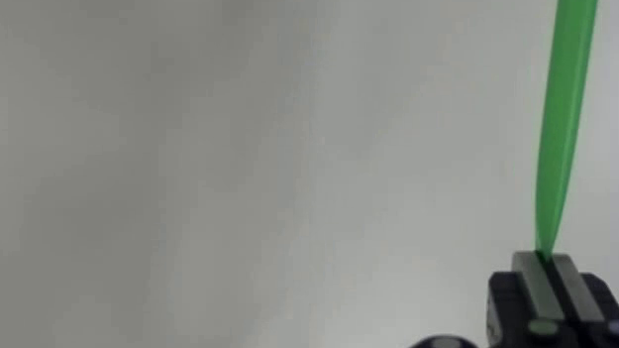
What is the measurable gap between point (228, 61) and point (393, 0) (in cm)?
5.4

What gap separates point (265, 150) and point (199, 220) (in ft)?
0.12

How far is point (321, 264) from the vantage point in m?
0.26

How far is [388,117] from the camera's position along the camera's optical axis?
0.23 metres

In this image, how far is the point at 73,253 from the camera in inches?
9.79

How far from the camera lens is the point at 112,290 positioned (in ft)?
0.85

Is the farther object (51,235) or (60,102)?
(51,235)

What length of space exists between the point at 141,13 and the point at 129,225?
0.08 metres

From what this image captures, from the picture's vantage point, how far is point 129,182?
0.771 feet

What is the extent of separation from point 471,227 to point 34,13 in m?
0.16

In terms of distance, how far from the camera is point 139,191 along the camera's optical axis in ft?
0.78

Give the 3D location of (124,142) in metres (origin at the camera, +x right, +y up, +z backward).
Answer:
(-0.057, 0.010, -0.227)

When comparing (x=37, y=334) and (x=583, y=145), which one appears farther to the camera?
(x=37, y=334)

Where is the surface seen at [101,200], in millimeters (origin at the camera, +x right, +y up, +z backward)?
(-68, -9, -238)

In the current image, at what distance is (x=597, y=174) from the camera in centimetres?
24.7

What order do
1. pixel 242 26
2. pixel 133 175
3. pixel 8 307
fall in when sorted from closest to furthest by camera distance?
pixel 242 26 → pixel 133 175 → pixel 8 307

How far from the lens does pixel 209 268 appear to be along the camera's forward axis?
0.26m

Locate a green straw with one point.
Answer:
(573, 48)
